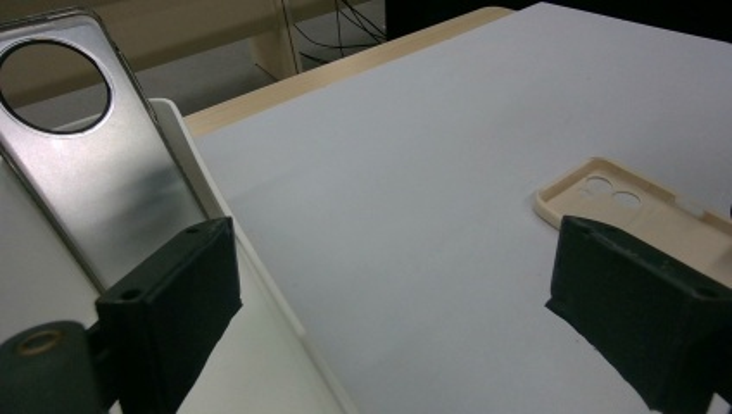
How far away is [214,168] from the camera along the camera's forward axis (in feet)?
1.14

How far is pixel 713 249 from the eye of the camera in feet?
0.78

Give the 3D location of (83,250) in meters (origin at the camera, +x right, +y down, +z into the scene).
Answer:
(-0.172, 0.026, 0.226)

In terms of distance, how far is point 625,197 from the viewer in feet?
0.91

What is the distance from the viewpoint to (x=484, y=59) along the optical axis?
46.1 centimetres

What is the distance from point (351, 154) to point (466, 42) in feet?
0.91

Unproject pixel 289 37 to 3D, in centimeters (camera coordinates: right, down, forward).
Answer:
(-33.6, -75.0, 164.0)

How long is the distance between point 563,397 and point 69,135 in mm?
307

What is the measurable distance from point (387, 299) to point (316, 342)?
50 mm

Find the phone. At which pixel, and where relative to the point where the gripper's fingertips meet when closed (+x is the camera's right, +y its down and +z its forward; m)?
[94,173], offset (-0.175, -0.028, 0.112)

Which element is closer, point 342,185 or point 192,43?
point 342,185

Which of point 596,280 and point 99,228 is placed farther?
point 99,228

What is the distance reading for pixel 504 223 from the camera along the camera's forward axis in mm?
270

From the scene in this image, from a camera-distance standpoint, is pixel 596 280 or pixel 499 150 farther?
pixel 499 150

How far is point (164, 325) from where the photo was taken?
0.06 metres

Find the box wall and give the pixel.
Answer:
(195, 150)

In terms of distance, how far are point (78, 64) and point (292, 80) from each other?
1247 millimetres

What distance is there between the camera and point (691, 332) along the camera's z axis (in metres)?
0.06

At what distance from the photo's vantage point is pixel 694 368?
6.4cm

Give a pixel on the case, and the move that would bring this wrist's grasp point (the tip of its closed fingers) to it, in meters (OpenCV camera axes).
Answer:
(641,202), offset (0.192, -0.011, 0.158)
